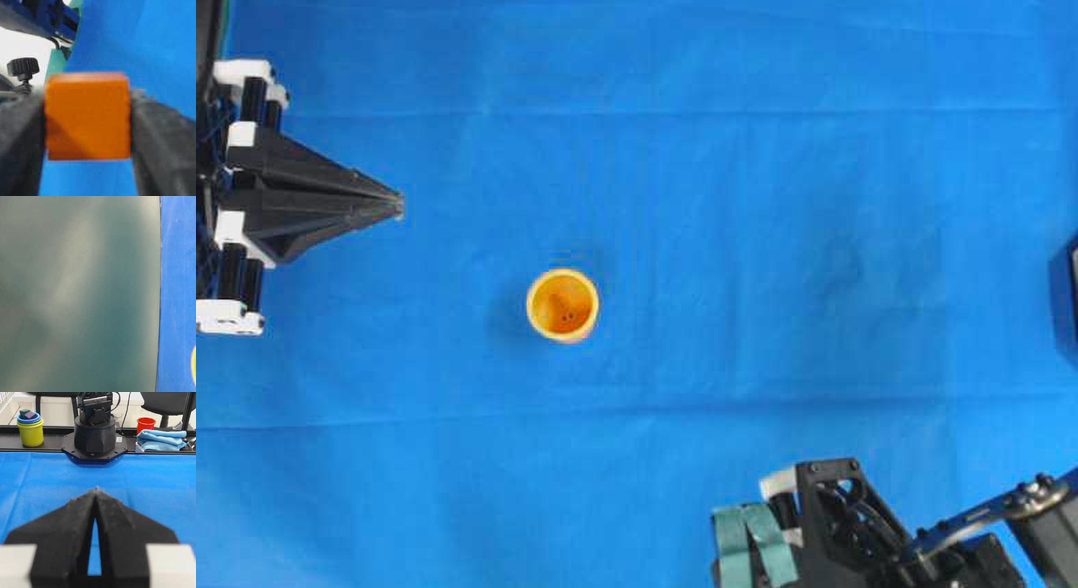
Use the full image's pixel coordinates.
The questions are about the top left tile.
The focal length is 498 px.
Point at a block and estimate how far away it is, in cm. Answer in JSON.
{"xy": [87, 116], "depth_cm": 13.3}
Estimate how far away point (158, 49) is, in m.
0.399
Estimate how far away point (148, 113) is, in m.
0.125
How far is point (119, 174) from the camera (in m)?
0.398
